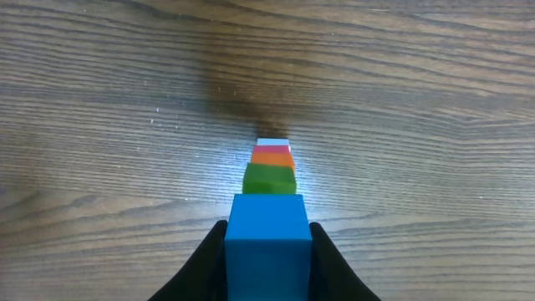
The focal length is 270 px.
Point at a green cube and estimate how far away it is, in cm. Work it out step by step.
Location: (268, 179)
Endpoints: (244, 178), (294, 178)
Size in pixels = 294 - 244 = 50 px
Real size ≈ 2.5 cm
Distance = focal length × real size / size in pixels = 270 × 2.5 / 50 = 13.5 cm
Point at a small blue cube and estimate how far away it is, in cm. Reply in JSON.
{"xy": [268, 238], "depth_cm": 8.5}
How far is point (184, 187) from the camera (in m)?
0.241
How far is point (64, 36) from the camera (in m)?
0.212
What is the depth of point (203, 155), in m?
0.233
